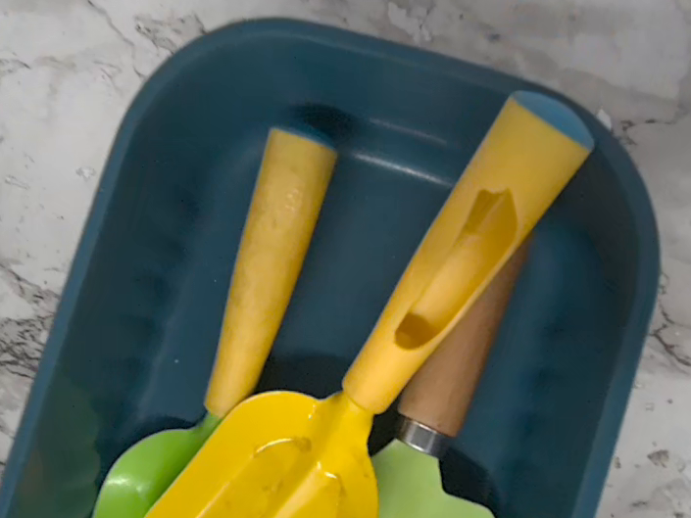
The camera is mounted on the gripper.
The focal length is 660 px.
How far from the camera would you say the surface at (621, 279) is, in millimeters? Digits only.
202
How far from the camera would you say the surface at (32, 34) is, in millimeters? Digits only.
281
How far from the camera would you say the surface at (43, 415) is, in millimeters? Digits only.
192
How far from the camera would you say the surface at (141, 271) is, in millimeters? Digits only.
230
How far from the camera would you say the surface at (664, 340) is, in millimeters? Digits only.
251
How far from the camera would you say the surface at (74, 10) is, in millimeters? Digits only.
281
